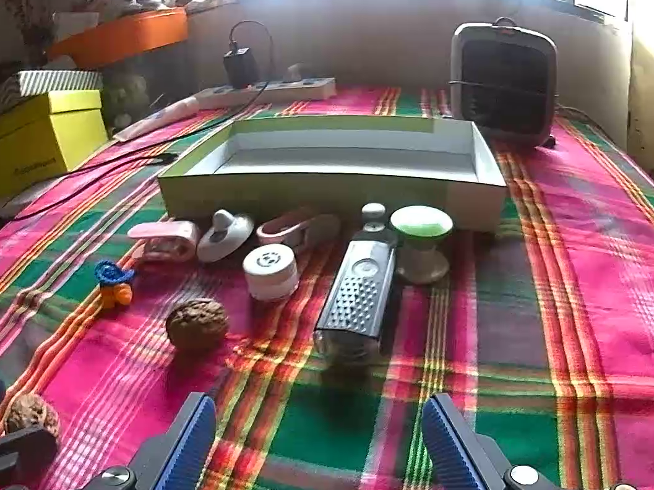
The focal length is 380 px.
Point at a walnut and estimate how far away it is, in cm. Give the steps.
Location: (195, 324)
Opposite edges: (194, 299), (200, 350)
Size in pixels = √((200 − 194)² + (350 − 299)²) = 51 px
Actual size ≈ 2.3 cm
Distance from the camera = focal length × actual size / size in pixels = 380 × 2.3 / 51 = 17.1 cm
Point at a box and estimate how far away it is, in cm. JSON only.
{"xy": [395, 148], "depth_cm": 33.9}
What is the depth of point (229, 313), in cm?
19.5
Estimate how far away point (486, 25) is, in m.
0.290
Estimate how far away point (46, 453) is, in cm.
12.0
